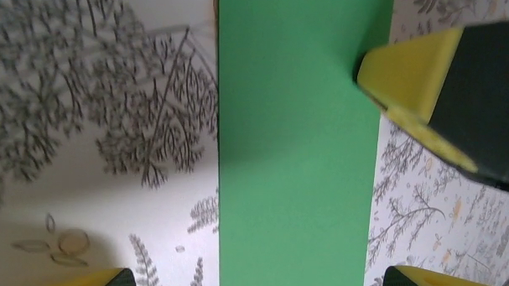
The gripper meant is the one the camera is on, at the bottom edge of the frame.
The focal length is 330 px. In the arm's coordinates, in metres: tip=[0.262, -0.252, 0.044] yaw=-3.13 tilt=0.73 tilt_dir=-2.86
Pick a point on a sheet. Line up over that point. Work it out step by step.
Sheet: at (296, 163)
Where the gripper would land: (203, 242)
Offset right in the image ~ 0.045 m
Offset up in the image ~ 0.021 m
Image right, in the arm's axes = (cos(yaw), sin(yaw)) = (cos(-3.13), sin(-3.13)) = (-1.000, -0.012)
Image up, in the arm's axes = (-sin(yaw), cos(yaw)) = (0.012, -1.000)
Move = offset right * image right + offset up * image up = 0.045 * (-1.000, -0.012) + 0.021 * (0.012, -1.000) = (-0.045, -0.022) m
Goal = tip + move = (0.262, -0.252) + (-0.045, -0.022) = (0.217, -0.274) m
Distance to move = sqrt((-0.045)**2 + (-0.022)**2) = 0.050 m
Already lined up (within 0.02 m)? 0.050 >= 0.02, so no
